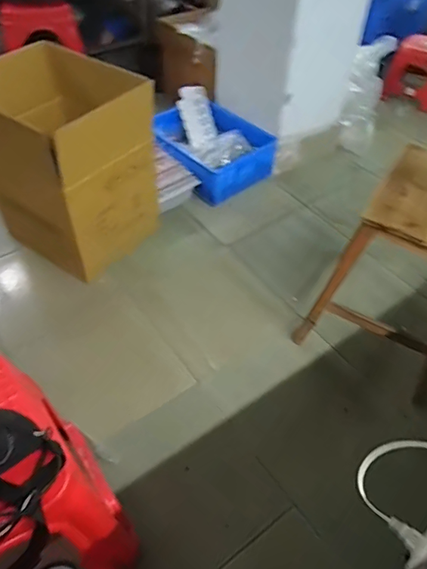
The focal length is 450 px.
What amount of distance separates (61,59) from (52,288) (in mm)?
724

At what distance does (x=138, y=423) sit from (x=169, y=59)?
1.48 m

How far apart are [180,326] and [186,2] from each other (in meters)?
1.80

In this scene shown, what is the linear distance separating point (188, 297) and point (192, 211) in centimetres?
40.0

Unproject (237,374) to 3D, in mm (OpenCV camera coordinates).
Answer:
(70, 262, 1313)

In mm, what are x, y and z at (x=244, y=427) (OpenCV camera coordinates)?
(77, 357, 1128)

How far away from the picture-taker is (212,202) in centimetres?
168.0

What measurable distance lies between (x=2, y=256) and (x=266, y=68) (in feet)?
3.81

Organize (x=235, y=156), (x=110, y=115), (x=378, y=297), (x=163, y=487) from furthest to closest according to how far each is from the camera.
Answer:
1. (x=235, y=156)
2. (x=378, y=297)
3. (x=110, y=115)
4. (x=163, y=487)

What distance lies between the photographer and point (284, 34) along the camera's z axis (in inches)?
58.82

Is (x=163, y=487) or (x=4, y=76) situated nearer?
(x=163, y=487)

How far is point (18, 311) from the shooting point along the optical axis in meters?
1.48

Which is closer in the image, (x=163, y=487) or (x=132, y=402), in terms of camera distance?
(x=163, y=487)

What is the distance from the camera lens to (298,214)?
169.7cm

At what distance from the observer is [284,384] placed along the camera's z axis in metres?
1.24

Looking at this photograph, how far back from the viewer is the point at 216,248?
4.733 feet

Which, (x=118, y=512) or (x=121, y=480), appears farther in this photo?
(x=121, y=480)

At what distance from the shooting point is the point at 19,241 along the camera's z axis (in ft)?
5.12

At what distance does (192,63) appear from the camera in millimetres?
1860

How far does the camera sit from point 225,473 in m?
1.05

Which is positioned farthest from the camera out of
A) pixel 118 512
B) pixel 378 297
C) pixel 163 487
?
pixel 378 297

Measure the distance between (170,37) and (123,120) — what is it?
0.89 m

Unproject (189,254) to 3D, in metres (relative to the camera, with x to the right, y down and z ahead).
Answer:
(-0.074, -0.095, 1.428)
